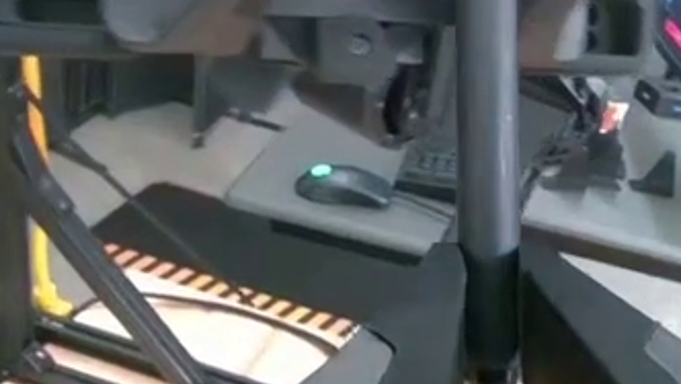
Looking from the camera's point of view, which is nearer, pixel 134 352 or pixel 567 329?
pixel 567 329

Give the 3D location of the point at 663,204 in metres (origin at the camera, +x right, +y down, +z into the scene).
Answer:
(0.438, 0.018, 0.854)

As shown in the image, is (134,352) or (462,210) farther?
(134,352)

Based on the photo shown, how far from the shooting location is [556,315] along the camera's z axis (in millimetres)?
78

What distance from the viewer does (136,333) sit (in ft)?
1.939

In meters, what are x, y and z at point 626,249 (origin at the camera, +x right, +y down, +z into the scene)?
(0.346, 0.070, 0.771)

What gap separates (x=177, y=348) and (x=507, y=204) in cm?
54.1

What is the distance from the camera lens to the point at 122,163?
2.878 m

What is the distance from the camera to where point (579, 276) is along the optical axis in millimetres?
88

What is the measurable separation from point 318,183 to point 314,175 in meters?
0.015

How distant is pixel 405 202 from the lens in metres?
0.925

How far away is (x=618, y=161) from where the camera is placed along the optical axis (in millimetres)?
923

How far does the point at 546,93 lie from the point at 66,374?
1.659 feet

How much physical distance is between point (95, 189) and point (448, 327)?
9.188ft

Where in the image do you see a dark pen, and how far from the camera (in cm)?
(483, 50), 9.7 cm

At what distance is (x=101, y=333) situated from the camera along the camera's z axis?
2.328ft

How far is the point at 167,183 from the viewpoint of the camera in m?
2.793

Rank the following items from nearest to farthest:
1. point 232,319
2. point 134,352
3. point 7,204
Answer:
1. point 7,204
2. point 134,352
3. point 232,319
